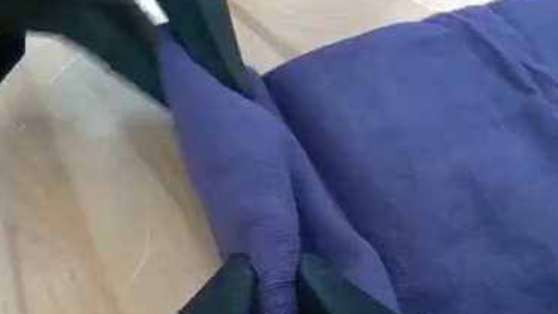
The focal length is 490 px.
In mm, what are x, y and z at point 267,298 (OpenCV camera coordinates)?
(-2, 28, 94)

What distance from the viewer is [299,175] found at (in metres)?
0.128

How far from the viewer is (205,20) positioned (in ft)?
0.439

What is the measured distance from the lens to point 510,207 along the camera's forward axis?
0.130m

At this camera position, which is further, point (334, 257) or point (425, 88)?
point (425, 88)

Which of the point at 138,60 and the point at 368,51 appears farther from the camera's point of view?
the point at 368,51

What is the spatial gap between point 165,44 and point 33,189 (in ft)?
0.204

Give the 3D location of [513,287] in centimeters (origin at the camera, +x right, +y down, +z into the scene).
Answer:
(5.4, 3.0, 11.6)

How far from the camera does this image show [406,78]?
0.531 feet

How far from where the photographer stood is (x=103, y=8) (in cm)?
13.9

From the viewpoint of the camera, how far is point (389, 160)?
0.464 feet

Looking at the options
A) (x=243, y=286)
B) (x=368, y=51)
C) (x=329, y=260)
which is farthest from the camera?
(x=368, y=51)

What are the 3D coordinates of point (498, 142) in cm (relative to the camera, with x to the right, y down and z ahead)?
(6.1, -0.4, 14.3)

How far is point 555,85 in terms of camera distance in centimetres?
15.4

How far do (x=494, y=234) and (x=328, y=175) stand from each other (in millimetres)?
44

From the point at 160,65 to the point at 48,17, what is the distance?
0.119ft

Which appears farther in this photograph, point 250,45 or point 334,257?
point 250,45

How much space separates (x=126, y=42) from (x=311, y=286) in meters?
0.090

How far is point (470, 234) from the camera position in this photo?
0.126 metres

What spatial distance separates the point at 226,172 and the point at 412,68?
0.079m

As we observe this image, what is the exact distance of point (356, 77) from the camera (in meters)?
0.164

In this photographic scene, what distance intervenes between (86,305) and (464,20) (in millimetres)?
148

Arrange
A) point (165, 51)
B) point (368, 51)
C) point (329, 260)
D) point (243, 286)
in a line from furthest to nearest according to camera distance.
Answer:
1. point (368, 51)
2. point (165, 51)
3. point (329, 260)
4. point (243, 286)
